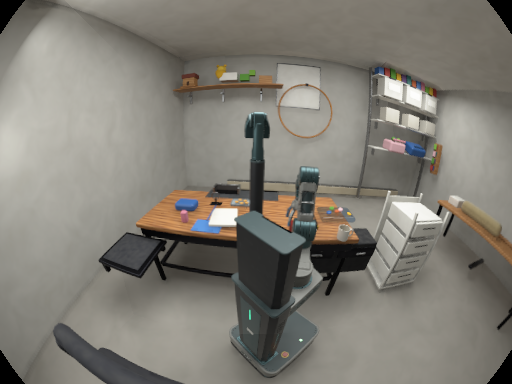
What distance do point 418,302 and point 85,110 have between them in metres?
4.131

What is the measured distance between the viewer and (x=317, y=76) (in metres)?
3.058

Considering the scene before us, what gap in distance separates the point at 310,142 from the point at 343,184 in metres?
1.286

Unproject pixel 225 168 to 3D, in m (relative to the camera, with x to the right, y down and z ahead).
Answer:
(-0.684, -0.527, 3.998)

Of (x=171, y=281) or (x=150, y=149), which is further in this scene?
(x=150, y=149)

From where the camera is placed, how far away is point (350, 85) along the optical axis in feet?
10.053

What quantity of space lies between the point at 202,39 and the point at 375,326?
14.334 feet

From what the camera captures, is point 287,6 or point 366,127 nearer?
point 287,6

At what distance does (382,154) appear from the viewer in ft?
11.637

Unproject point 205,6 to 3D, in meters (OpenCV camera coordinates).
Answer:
(-0.587, -2.156, 1.246)

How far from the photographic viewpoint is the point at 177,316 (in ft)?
4.003

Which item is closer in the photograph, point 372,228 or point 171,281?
point 171,281

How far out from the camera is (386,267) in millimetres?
1425

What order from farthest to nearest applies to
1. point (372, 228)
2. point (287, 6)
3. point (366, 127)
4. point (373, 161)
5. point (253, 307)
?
point (373, 161) → point (366, 127) → point (372, 228) → point (287, 6) → point (253, 307)

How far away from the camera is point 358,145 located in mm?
3545

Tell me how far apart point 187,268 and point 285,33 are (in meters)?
3.384

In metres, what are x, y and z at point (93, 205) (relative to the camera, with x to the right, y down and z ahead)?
(-1.855, 0.154, 1.475)

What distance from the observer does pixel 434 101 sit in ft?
7.281

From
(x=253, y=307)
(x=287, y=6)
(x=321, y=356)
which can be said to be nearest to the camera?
(x=253, y=307)

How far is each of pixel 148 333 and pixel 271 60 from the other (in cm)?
455.7

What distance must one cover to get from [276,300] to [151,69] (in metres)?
3.360

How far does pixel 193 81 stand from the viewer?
2811 mm

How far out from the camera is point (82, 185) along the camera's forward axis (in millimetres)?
1301
